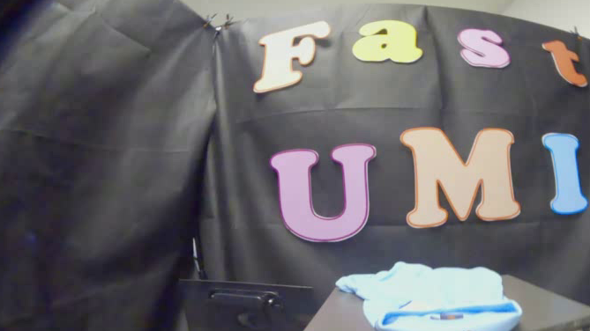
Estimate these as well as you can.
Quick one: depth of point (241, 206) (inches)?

It's roughly 34.9 inches from the lens.

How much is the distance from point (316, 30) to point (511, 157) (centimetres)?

Somewhere around 82.1 centimetres.

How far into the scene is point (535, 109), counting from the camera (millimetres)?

Looks like 668 millimetres.

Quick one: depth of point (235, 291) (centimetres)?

I'd say 57.3 centimetres.

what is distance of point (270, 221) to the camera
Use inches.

It's about 33.7 inches away.

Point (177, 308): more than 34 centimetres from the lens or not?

Yes

